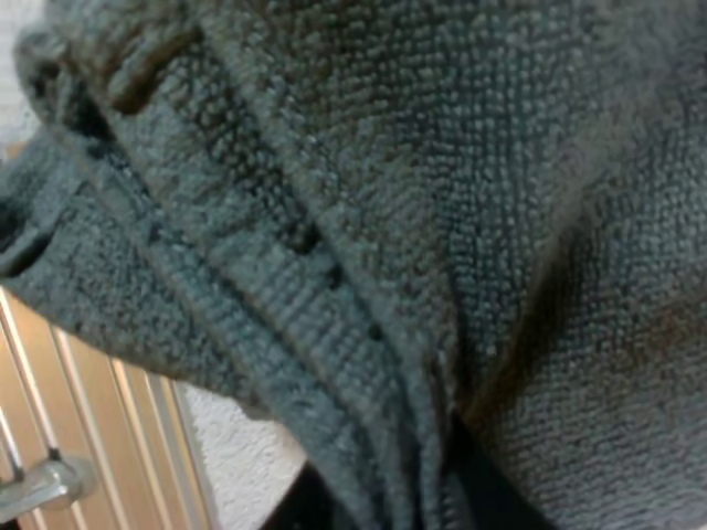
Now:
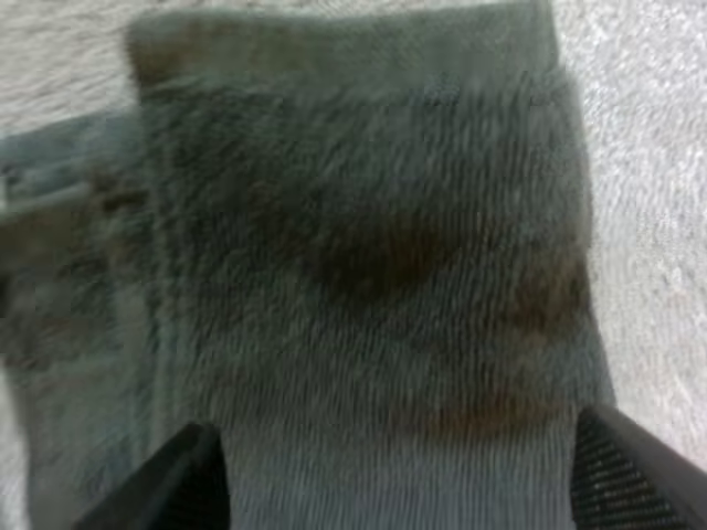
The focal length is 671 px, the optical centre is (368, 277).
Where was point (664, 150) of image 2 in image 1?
out of view
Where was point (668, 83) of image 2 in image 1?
out of view
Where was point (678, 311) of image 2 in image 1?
out of view
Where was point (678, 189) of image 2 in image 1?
out of view
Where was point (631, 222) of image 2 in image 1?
out of view
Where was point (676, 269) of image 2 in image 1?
out of view
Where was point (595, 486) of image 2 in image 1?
on the gripper
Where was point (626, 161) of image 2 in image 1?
out of view
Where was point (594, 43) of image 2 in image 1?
out of view
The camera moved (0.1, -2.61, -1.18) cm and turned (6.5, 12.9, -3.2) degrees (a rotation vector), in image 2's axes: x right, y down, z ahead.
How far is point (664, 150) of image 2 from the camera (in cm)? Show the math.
Same point in image 1: out of view, so can't triangulate
Estimated depth ~ 18.3 cm
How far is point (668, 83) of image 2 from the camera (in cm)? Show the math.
Same point in image 1: out of view, so can't triangulate
Estimated depth ~ 17.8 cm
